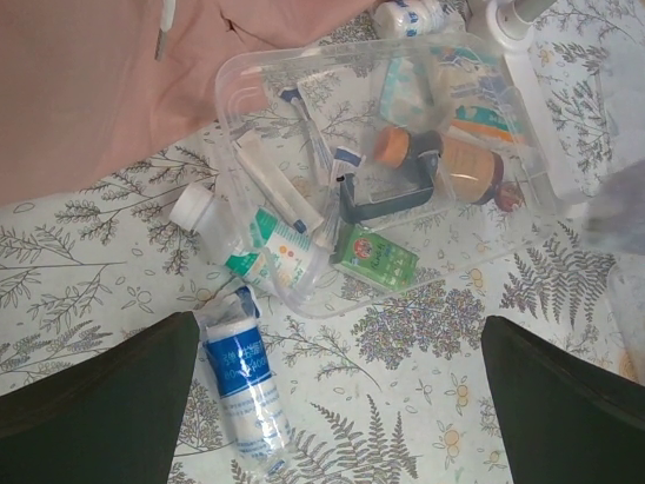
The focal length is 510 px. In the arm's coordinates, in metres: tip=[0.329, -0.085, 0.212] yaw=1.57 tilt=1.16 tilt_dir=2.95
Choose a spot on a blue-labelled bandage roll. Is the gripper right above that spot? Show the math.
Blue-labelled bandage roll: pixel (243, 377)
Where the gripper would land: (230, 354)
Gap right in the picture ~ 0.008 m
Gap up in the picture ~ -0.013 m
Picture right, in the arm's axes = (cos(yaw), sin(yaw)) = (cos(1.57), sin(1.57)) = (0.001, 1.000)
Picture up, in the arm's axes = (-sin(yaw), cos(yaw)) = (-1.000, 0.001)
Move = gap right * picture right + gap up * picture up = 0.008 * (0.001, 1.000) + (-0.013) * (-1.000, 0.001) = (0.013, 0.008) m
Target = tip + move = (0.329, -0.085) + (0.013, 0.008) = (0.342, -0.077) m
Length of the move = sqrt(0.013**2 + 0.008**2) = 0.015 m
Lined up (within 0.02 m)? 0.015 < 0.02, so yes
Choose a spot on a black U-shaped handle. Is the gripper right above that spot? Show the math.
Black U-shaped handle: pixel (383, 196)
Where the gripper would land: (230, 354)
Gap right in the picture ~ 0.102 m
Gap up in the picture ~ 0.116 m
Picture right, in the arm's axes = (cos(yaw), sin(yaw)) = (cos(1.57), sin(1.57)) = (0.001, 1.000)
Picture up, in the arm's axes = (-sin(yaw), cos(yaw)) = (-1.000, 0.001)
Move = gap right * picture right + gap up * picture up = 0.102 * (0.001, 1.000) + 0.116 * (-1.000, 0.001) = (-0.116, 0.102) m
Target = tip + move = (0.329, -0.085) + (-0.116, 0.102) = (0.213, 0.017) m
Length of the move = sqrt((-0.116)**2 + 0.102**2) = 0.154 m
Lined up (within 0.02 m)? 0.154 >= 0.02, so no
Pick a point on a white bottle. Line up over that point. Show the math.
White bottle: pixel (260, 237)
Where the gripper would land: (230, 354)
Gap right in the picture ~ 0.011 m
Gap up in the picture ~ 0.070 m
Picture right, in the arm's axes = (cos(yaw), sin(yaw)) = (cos(1.57), sin(1.57)) = (0.001, 1.000)
Picture up, in the arm's axes = (-sin(yaw), cos(yaw)) = (-1.000, 0.001)
Move = gap right * picture right + gap up * picture up = 0.011 * (0.001, 1.000) + 0.070 * (-1.000, 0.001) = (-0.070, 0.011) m
Target = tip + move = (0.329, -0.085) + (-0.070, 0.011) = (0.259, -0.074) m
Length of the move = sqrt((-0.070)**2 + 0.011**2) = 0.071 m
Lined up before the move (within 0.02 m)? 0.071 >= 0.02, so no
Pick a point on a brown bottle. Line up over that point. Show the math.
Brown bottle: pixel (459, 166)
Where the gripper would land: (230, 354)
Gap right in the picture ~ 0.160 m
Gap up in the picture ~ 0.143 m
Picture right, in the arm's axes = (cos(yaw), sin(yaw)) = (cos(1.57), sin(1.57)) = (0.001, 1.000)
Picture up, in the arm's axes = (-sin(yaw), cos(yaw)) = (-1.000, 0.001)
Move = gap right * picture right + gap up * picture up = 0.160 * (0.001, 1.000) + 0.143 * (-1.000, 0.001) = (-0.143, 0.160) m
Target = tip + move = (0.329, -0.085) + (-0.143, 0.160) = (0.186, 0.075) m
Length of the move = sqrt((-0.143)**2 + 0.160**2) = 0.215 m
Lined up before the move (within 0.02 m)? 0.215 >= 0.02, so no
